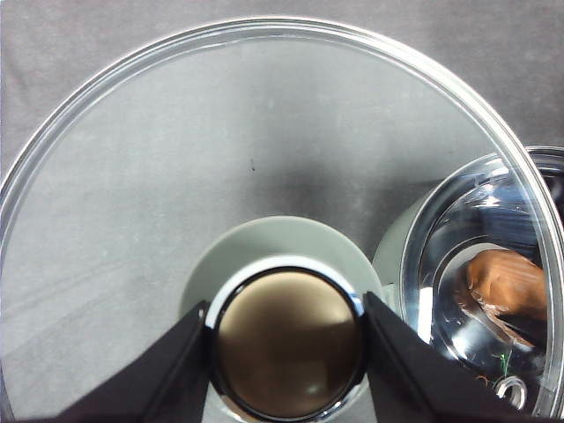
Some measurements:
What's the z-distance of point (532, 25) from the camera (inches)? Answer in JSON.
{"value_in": 20.9}

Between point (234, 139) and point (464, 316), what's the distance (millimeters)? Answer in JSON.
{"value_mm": 320}

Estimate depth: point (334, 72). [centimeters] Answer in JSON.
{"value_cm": 51.8}

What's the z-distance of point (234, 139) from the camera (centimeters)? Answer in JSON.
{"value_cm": 49.3}

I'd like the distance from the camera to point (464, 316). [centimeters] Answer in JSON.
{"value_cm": 38.0}

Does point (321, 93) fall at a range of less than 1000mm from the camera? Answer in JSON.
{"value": true}

